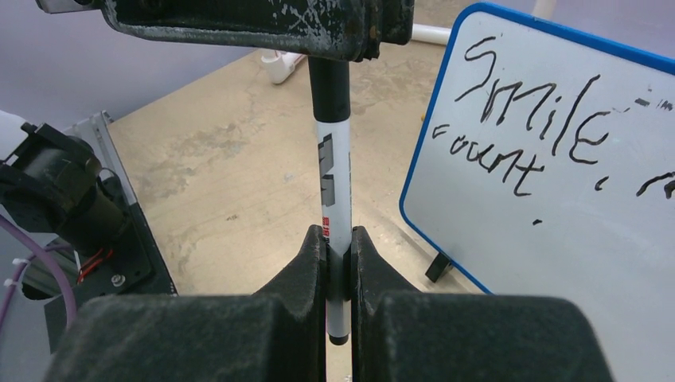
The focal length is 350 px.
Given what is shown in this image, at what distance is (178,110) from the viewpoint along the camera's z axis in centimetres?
58.9

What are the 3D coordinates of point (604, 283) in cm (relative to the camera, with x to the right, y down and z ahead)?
(17.0, 5.8, 22.3)

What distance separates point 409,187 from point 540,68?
0.516 ft

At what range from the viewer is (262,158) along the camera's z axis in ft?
1.585

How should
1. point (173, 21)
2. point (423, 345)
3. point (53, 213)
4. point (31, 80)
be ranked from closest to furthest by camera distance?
point (423, 345) < point (173, 21) < point (53, 213) < point (31, 80)

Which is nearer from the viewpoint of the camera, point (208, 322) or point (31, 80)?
point (208, 322)

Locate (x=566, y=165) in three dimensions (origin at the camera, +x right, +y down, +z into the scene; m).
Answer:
(0.143, -0.020, 0.220)

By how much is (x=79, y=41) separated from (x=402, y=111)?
19.90 inches

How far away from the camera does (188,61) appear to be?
0.634 meters

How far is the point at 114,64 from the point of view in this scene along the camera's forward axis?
1.865ft

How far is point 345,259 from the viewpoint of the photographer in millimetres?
123

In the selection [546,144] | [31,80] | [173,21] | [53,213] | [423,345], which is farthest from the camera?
[31,80]

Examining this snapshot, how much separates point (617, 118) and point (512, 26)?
0.085 meters

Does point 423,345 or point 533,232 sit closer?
point 423,345

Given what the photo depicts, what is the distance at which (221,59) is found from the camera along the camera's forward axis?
0.661 m

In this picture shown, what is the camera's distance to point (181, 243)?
41.4 cm

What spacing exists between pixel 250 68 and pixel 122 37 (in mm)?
205

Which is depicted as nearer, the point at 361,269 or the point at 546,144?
the point at 361,269

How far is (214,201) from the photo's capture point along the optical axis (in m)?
0.448

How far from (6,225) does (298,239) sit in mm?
280

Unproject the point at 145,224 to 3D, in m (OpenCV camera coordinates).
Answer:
(-0.254, 0.036, 0.438)

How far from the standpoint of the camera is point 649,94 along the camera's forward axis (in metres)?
0.177

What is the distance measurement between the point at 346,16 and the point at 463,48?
0.700 ft
